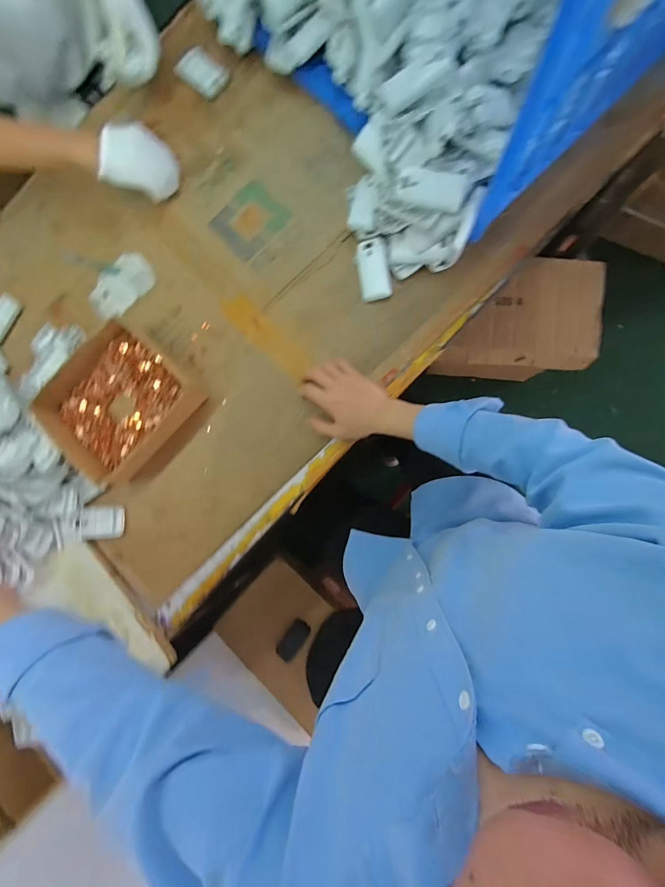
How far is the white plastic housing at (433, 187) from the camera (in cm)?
50.9
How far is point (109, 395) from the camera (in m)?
0.56
